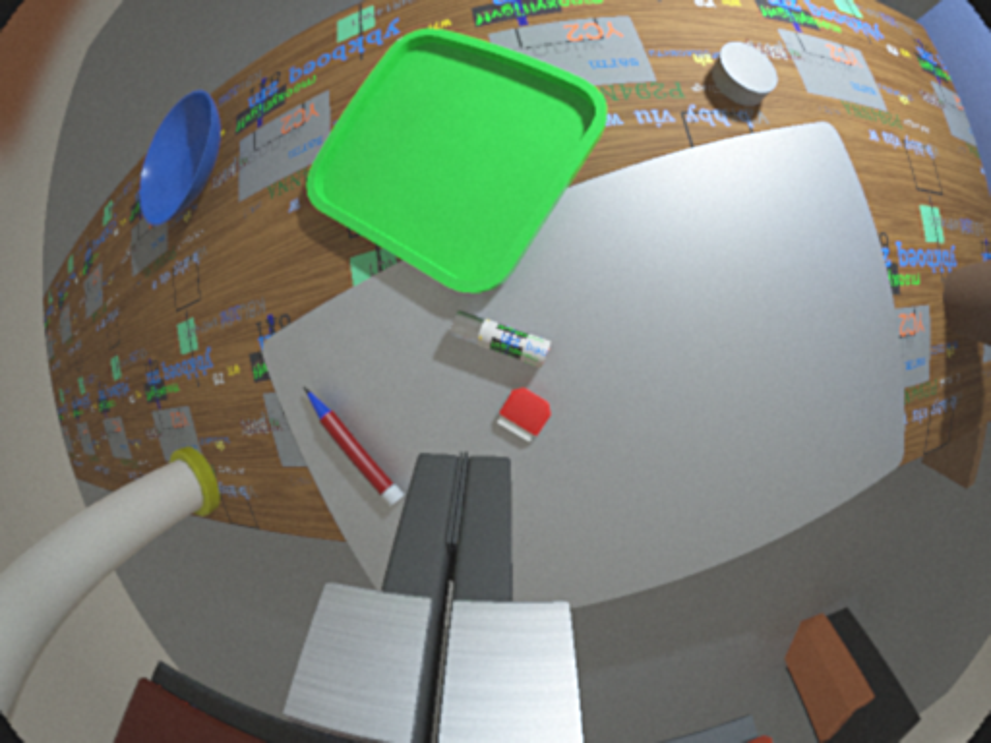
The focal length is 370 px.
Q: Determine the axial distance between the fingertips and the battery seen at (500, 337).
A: Approximately 13.3cm.
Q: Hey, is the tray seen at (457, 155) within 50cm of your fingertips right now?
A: Yes.
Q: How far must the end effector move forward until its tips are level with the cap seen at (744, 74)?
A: Still 16.2cm.
